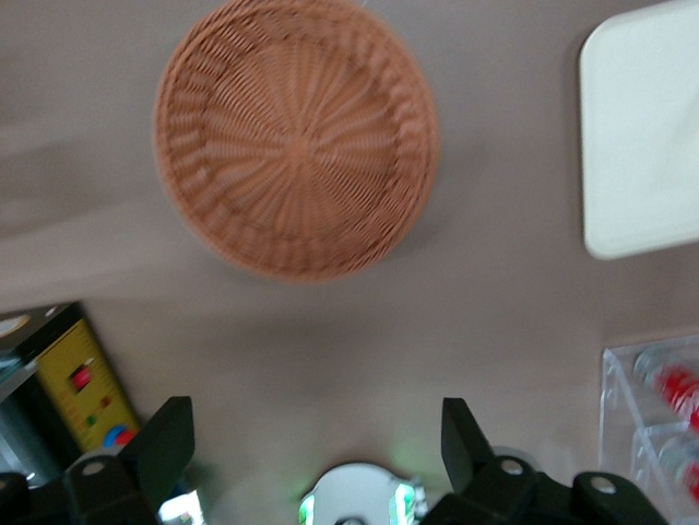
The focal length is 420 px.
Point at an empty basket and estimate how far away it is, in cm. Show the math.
Position in the image: (295, 137)
Opposite edges: (155, 140), (438, 140)
Size in the image = 438 − 155 = 283 px
Actual size ≈ 28.8 cm
Depth = focal length × actual size / size in the image = 420 × 28.8 / 283 = 42.7 cm
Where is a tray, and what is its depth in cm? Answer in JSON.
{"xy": [643, 141], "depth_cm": 48.0}
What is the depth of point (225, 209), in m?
0.499
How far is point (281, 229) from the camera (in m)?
0.514
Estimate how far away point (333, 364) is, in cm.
61.1
